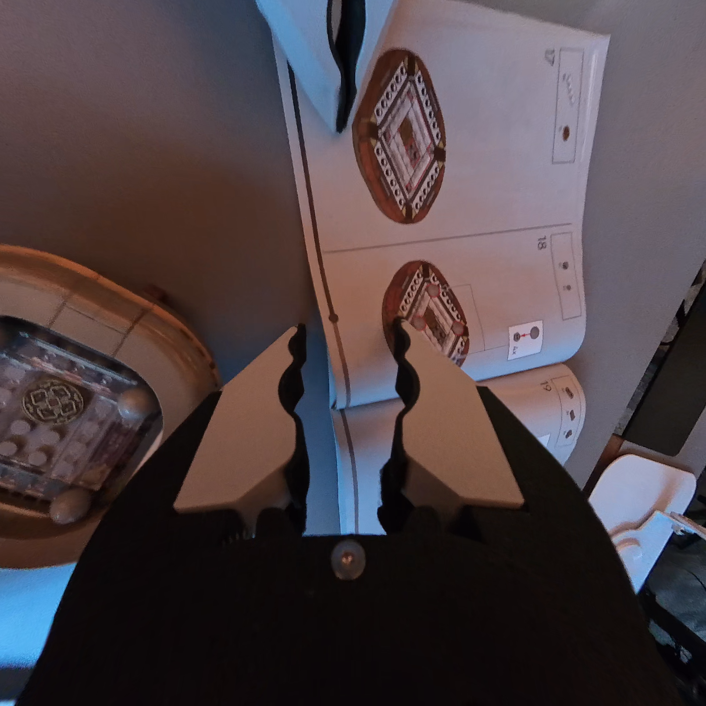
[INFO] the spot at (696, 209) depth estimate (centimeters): 22
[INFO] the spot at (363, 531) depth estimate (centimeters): 19
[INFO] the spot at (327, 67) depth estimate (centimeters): 11
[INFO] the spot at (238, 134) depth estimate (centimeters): 13
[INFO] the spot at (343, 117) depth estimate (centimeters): 13
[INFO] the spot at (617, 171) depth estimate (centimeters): 19
